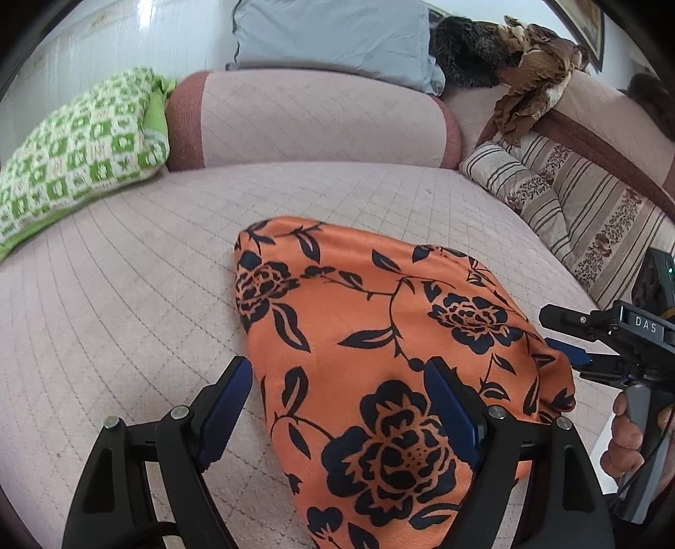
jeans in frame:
No
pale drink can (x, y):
Not in this picture
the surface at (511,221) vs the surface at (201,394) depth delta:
15.5 inches
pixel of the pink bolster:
(312,118)
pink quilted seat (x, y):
(126,304)
